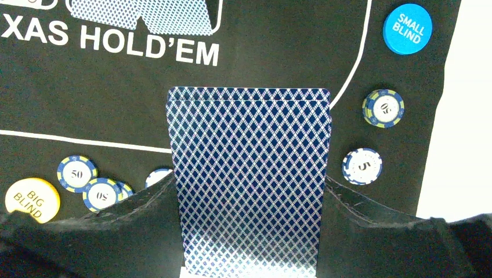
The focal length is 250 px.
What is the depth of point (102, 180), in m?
0.258
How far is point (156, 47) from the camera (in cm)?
25.0
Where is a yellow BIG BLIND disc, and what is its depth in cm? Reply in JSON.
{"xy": [31, 200], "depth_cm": 25.6}
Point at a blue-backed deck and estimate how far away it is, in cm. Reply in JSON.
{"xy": [249, 161], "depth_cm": 10.0}
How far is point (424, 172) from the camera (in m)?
0.283
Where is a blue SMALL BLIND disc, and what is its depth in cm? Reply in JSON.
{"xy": [407, 28], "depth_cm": 25.8}
